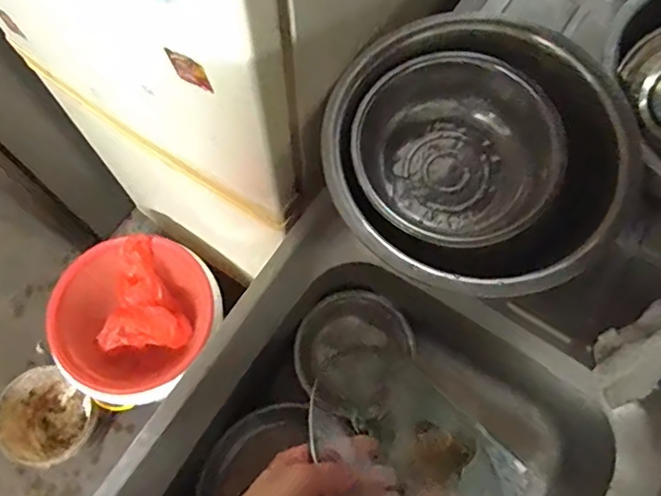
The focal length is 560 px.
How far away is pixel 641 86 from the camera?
0.657 metres

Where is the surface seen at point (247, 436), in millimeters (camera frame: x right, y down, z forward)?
(-103, 233, 691)

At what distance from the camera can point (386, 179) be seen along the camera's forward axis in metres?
0.687

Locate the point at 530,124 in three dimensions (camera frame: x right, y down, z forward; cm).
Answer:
(22.3, -13.8, 62.2)

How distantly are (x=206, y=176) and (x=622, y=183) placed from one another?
1.704ft

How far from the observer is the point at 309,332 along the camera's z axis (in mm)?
752

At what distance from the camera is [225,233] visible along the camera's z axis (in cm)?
128.3

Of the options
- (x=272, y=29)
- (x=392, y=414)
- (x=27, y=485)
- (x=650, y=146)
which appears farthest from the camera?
(x=27, y=485)

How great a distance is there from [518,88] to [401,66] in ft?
0.450

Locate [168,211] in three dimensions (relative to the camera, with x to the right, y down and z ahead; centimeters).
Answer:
(-35.6, -8.1, 123.0)

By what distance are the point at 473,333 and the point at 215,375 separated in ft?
1.301

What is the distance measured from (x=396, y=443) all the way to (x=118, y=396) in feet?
2.658

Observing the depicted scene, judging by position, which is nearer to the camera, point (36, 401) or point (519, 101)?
point (519, 101)

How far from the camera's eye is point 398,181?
69.7 cm

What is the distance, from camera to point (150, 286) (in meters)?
1.164

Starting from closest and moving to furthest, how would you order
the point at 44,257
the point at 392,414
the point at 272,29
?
the point at 272,29
the point at 392,414
the point at 44,257

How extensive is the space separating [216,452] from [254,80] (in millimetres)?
450

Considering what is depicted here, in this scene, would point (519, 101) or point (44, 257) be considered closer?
point (519, 101)

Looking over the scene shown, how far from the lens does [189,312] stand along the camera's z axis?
120.2cm

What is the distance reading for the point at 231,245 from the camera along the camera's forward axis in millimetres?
1299

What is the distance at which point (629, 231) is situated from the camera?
0.697 meters

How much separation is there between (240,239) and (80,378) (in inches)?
17.47

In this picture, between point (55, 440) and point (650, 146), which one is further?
point (55, 440)
